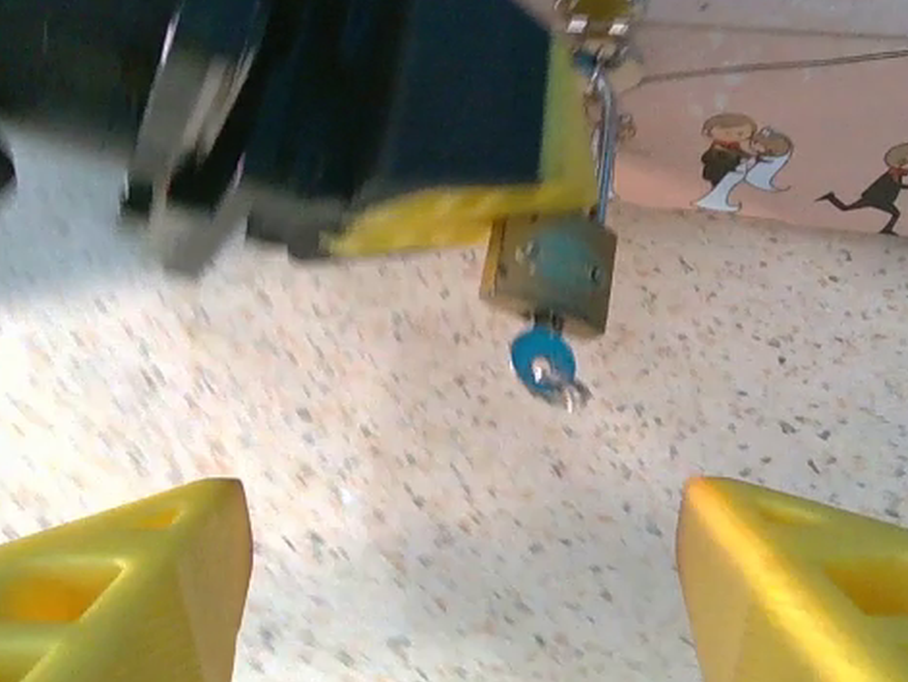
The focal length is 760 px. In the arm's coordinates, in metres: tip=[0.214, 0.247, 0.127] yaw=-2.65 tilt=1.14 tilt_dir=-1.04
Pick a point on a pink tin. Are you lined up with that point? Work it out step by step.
Pink tin: pixel (798, 55)
Spot straight below the gripper: (511, 676)
Error right in the picture ≈ 0.084 m
Error up in the picture ≈ 0.125 m
Picture right, in the arm's axes = (cos(yaw), sin(yaw)) = (cos(-2.65), sin(-2.65)) = (-0.882, -0.472)
Picture up, in the arm's axes = (-sin(yaw), cos(yaw)) = (0.472, -0.882)
Move = error right · picture right + error up · picture up = 0.084 · (-0.882, -0.472) + 0.125 · (0.472, -0.882) = (-0.015, -0.150) m
New position = tip + move = (0.214, 0.247) + (-0.015, -0.150) = (0.199, 0.097) m
Distance to move = √((-0.015)² + (-0.150)²) = 0.151 m
Lined up (within 0.02 m)? 0.151 ≥ 0.02, so no
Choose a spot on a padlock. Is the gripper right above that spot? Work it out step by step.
Padlock: pixel (551, 265)
Spot straight below the gripper: (511, 676)
Error right in the picture ≈ 0.016 m
Error up in the picture ≈ 0.068 m
Picture right, in the arm's axes = (cos(yaw), sin(yaw)) = (cos(-2.65), sin(-2.65)) = (-0.882, -0.472)
Picture up, in the arm's axes = (-sin(yaw), cos(yaw)) = (0.472, -0.882)
Move = error right · picture right + error up · picture up = 0.016 · (-0.882, -0.472) + 0.068 · (0.472, -0.882) = (0.018, -0.068) m
New position = tip + move = (0.214, 0.247) + (0.018, -0.068) = (0.232, 0.179) m
Distance to move = √(0.018² + (-0.068)²) = 0.070 m
Lined up (within 0.02 m)? 0.070 ≥ 0.02, so no
